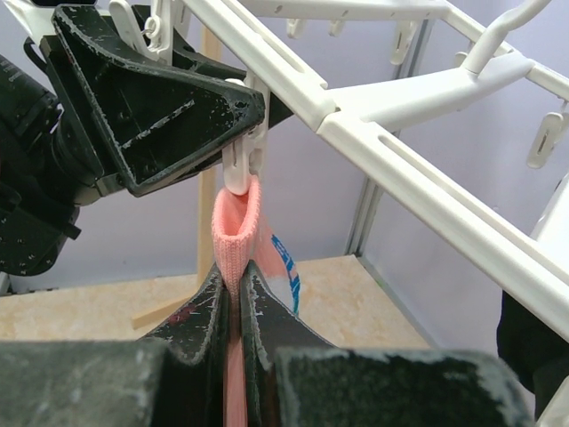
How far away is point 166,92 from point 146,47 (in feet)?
0.130

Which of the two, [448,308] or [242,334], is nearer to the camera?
[242,334]

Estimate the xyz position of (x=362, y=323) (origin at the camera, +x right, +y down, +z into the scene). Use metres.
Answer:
(0.138, 0.198, 0.705)

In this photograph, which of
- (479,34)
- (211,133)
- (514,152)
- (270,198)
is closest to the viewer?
(211,133)

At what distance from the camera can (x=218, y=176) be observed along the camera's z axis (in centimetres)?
59.6

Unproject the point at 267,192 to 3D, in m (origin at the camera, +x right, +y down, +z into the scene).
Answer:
(-0.036, -0.041, 0.769)

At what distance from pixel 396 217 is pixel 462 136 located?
8.49 inches

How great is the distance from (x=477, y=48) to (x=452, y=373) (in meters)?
0.277

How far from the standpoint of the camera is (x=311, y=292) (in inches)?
29.71

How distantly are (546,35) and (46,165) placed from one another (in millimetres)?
578

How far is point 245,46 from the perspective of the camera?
0.526ft

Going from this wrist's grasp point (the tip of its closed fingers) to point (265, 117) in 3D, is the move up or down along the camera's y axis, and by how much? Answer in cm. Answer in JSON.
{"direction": "up", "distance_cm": 6.4}

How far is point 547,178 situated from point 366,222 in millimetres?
394

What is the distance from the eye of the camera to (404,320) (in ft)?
2.382

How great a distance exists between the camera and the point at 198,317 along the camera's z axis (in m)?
0.089

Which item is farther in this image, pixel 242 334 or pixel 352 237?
pixel 352 237

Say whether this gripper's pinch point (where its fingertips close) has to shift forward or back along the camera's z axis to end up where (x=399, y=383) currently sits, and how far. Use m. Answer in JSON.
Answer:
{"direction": "back", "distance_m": 0.115}

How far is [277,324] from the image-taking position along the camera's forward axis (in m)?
0.087

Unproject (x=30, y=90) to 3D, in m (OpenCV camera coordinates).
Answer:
(-0.164, -0.080, 0.233)

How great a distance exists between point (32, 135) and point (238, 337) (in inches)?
8.42

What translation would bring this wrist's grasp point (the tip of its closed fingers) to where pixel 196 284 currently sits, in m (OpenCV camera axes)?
(-0.145, 0.110, 0.554)

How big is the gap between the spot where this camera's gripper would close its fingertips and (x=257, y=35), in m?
0.098

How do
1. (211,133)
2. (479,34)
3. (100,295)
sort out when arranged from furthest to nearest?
(100,295) → (479,34) → (211,133)

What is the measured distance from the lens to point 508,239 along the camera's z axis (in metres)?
0.136

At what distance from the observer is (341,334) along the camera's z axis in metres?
0.674

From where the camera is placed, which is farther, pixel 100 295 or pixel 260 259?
pixel 100 295

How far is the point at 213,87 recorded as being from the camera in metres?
0.159
